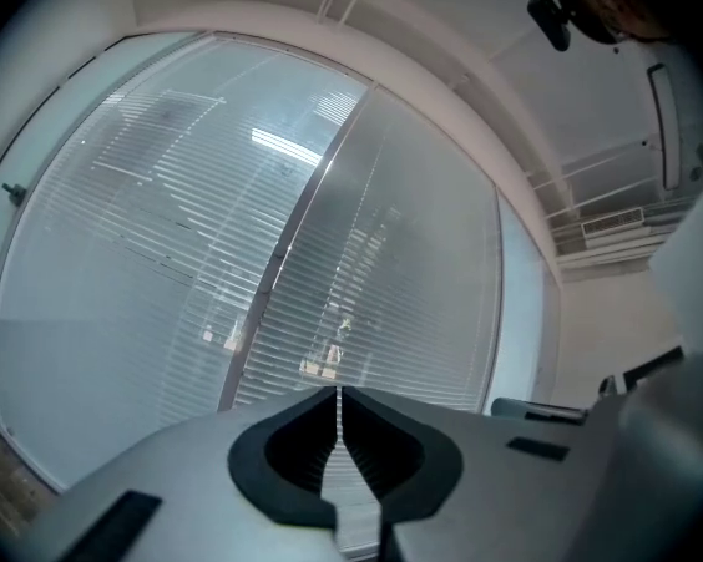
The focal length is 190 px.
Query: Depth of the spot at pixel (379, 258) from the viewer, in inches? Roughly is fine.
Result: 26 inches.
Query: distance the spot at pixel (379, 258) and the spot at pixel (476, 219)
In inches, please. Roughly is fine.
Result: 31 inches.
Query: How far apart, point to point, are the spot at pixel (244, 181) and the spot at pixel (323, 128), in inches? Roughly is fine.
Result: 16 inches.
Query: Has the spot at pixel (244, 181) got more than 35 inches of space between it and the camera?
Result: Nope.
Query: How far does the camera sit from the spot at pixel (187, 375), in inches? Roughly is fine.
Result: 14 inches.
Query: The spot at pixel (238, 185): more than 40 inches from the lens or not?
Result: Nope.
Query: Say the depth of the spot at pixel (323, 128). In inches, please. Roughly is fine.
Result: 26 inches.
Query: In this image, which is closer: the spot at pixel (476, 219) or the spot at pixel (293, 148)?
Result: The spot at pixel (293, 148).
